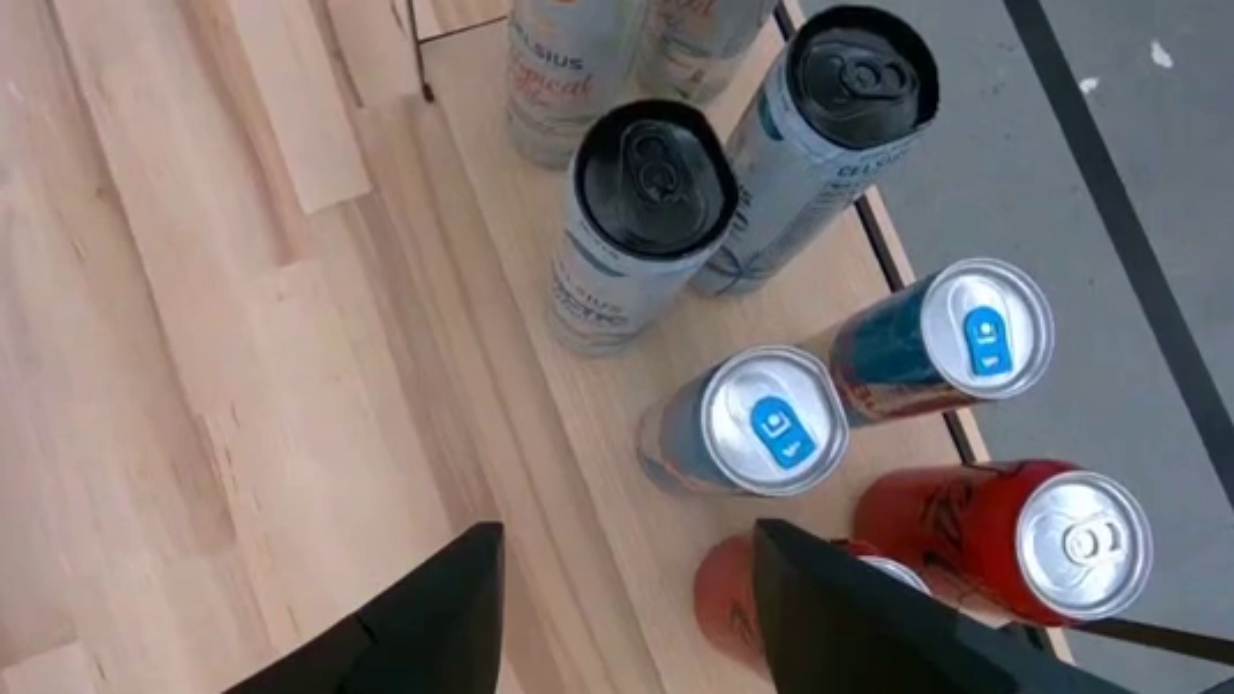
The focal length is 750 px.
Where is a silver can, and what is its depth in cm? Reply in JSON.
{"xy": [743, 436], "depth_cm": 25.7}
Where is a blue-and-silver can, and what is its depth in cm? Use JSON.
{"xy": [944, 347], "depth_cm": 27.0}
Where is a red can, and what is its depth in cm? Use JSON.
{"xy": [723, 577], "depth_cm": 34.4}
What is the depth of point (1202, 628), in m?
1.33
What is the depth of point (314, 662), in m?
0.06
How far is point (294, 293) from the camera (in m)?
0.42
